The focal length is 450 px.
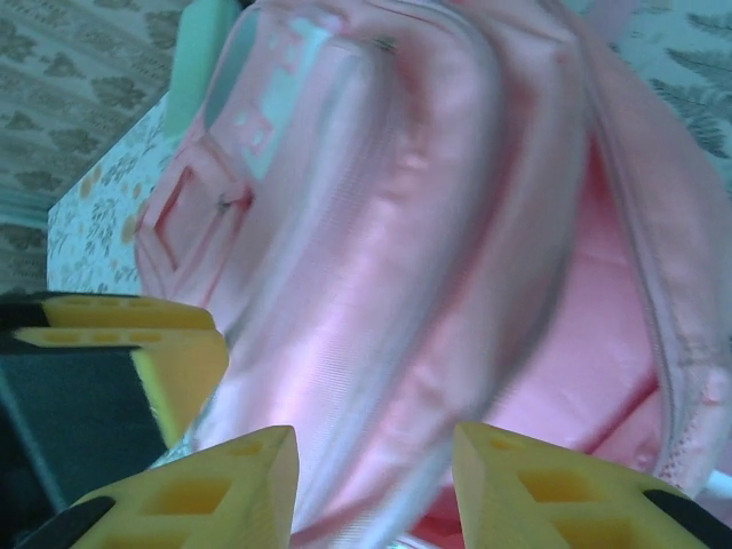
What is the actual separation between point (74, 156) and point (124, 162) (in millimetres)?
170

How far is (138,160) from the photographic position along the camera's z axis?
2.001 ft

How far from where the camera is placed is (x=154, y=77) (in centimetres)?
61.1

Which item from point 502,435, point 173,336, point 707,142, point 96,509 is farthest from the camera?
point 707,142

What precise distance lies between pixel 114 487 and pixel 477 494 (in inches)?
2.26

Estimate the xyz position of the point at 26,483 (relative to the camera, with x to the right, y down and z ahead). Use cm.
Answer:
(-9.9, 6.0, 12.8)

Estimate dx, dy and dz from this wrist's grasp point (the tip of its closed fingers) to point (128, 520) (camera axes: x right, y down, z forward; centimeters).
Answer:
(-3.3, -0.3, -3.6)

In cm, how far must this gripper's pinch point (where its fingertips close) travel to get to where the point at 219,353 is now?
8.8

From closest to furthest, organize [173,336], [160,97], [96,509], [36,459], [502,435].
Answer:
[96,509] → [502,435] → [36,459] → [173,336] → [160,97]

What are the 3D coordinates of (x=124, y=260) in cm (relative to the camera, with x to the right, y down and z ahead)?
(-33.0, -1.9, 59.7)

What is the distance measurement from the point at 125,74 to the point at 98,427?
0.617 m

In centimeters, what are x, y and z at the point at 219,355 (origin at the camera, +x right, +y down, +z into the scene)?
(-5.4, 2.9, 16.1)

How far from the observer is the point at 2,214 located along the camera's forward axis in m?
0.777

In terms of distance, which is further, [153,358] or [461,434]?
[153,358]

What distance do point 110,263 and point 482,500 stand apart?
667 millimetres

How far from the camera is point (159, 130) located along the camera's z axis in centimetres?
58.4

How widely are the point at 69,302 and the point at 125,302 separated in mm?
20

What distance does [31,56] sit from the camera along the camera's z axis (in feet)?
1.795

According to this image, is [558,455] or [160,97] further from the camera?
[160,97]

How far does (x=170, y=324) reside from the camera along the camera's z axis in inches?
7.21

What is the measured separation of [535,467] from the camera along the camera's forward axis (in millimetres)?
71

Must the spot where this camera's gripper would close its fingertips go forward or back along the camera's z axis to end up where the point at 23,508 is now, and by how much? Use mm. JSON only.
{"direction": "forward", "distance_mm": 36}

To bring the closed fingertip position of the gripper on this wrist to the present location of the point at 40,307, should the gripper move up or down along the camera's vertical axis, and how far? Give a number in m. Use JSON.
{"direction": "up", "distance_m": 0.023}

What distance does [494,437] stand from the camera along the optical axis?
0.269ft

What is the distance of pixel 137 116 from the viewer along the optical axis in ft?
2.150

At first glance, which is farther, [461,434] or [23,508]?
[23,508]
